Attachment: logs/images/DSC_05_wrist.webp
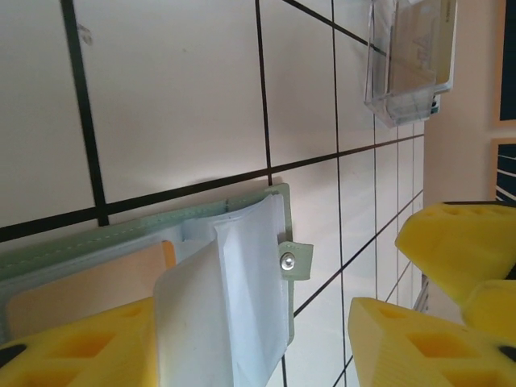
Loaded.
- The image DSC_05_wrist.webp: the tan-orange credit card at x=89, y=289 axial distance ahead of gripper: 1.0cm
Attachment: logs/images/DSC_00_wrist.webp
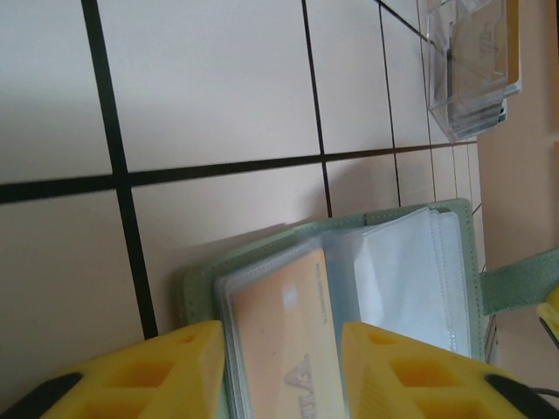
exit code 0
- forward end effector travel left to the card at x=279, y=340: 1.5cm
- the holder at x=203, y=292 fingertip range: 2.6cm
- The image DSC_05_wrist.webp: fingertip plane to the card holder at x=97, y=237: 1.8cm
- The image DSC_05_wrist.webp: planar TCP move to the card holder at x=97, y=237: left: 5.4cm, up: 1.3cm
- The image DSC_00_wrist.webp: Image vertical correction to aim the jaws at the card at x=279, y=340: down
